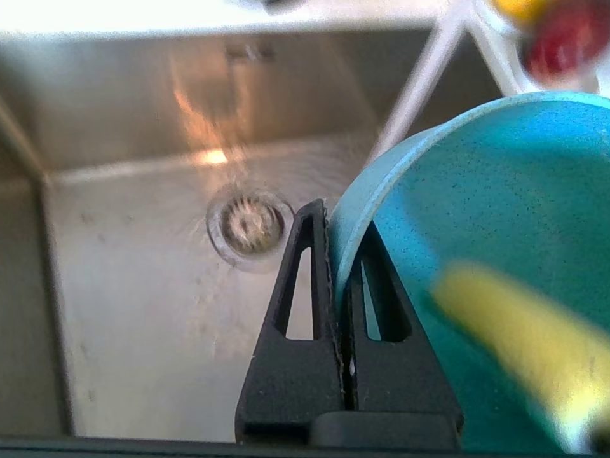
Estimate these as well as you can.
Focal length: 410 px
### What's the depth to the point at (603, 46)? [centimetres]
about 41.0 cm

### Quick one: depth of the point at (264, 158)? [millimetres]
about 564 mm

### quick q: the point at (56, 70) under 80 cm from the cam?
yep

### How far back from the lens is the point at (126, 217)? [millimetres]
about 484 mm

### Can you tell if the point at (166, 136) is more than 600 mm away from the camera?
nope

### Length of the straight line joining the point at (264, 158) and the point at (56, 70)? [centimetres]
about 27.7 cm

